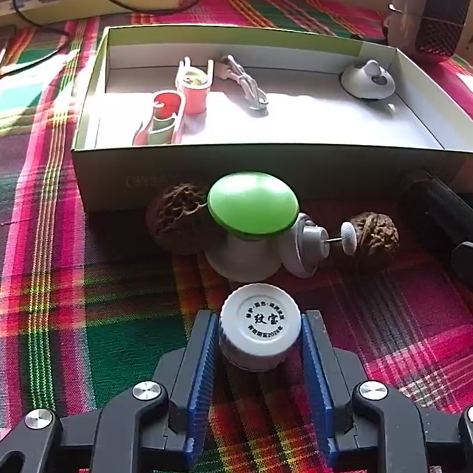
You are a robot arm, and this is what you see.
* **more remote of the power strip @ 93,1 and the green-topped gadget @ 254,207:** The power strip.
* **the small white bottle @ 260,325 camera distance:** 11 cm.
